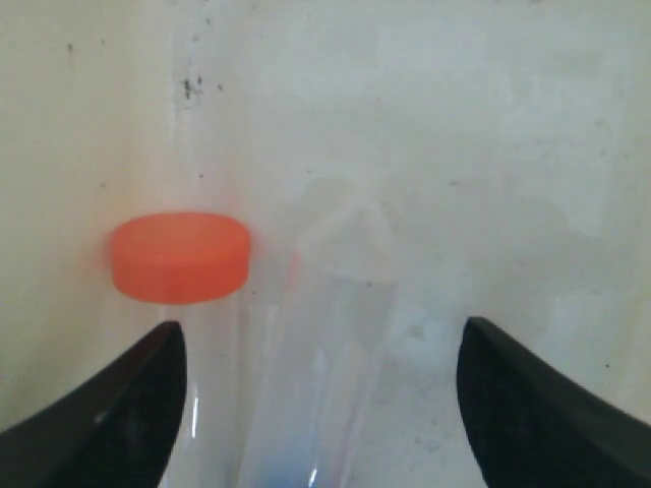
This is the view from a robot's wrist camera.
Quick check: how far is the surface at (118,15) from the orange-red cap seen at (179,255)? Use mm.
61 millimeters.

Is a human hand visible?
no

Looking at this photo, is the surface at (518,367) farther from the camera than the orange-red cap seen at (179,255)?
No.

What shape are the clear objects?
cylindrical

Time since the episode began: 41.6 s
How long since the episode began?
41.6 s

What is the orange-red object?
a cap on a tube

